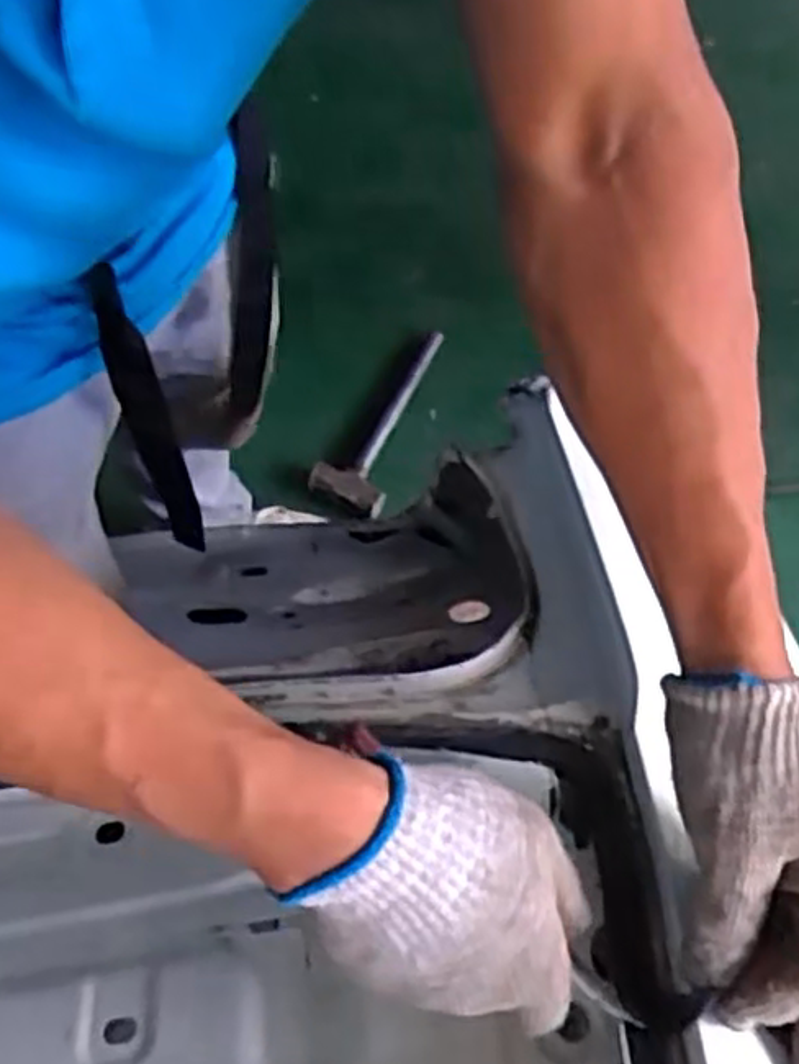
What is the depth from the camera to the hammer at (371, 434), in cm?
141.9
